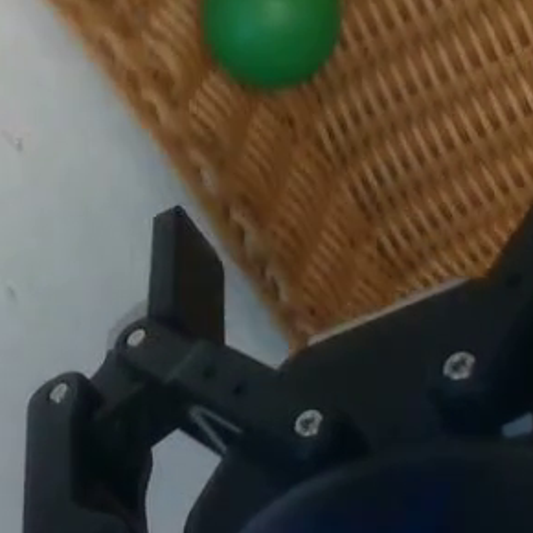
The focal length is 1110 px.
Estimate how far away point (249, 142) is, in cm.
36.4
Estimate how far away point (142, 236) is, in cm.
43.2
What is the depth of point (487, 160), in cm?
39.3
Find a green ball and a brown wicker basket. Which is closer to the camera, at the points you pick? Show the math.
Green ball: at (272, 0), depth ≈ 33.2 cm
Brown wicker basket: at (359, 188), depth ≈ 40.4 cm
Compare the depths: 33.2 < 40.4
Closer: green ball
